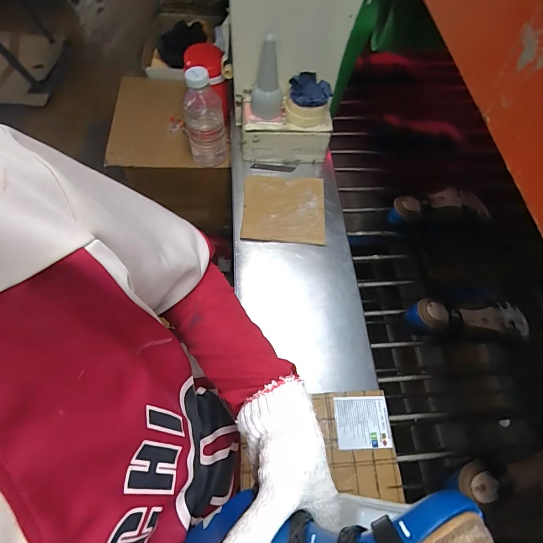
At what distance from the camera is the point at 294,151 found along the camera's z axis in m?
0.777

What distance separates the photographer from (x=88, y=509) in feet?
0.584

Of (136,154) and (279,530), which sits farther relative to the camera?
(136,154)

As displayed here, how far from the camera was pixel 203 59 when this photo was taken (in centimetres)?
81.6

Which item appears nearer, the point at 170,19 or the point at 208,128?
the point at 208,128

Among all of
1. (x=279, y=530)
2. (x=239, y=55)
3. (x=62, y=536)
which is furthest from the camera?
(x=239, y=55)

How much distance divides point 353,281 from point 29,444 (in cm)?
59.1

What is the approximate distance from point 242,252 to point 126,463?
19.83 inches

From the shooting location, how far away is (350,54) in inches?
28.71

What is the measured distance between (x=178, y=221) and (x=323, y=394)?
384 millimetres

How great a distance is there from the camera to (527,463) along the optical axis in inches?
20.26

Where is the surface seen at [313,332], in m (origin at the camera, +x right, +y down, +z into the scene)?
(0.077, 0.112, 0.621)

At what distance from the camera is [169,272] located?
269 millimetres

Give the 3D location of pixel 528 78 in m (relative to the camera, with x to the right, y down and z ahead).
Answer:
(0.219, -0.165, 0.291)

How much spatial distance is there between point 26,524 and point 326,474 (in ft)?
0.612

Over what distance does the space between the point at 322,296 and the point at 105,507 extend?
1.658ft

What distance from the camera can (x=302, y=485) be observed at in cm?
23.5

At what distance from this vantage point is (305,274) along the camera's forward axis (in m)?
0.664

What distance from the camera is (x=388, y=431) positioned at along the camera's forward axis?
0.540 metres

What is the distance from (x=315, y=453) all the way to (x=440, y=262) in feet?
3.804

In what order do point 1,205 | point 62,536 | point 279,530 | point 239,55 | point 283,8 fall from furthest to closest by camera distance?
point 239,55 → point 283,8 → point 279,530 → point 62,536 → point 1,205

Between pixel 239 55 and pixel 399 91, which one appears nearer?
pixel 239 55

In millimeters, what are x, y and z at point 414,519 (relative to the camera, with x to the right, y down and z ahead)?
(77, 135, 184)
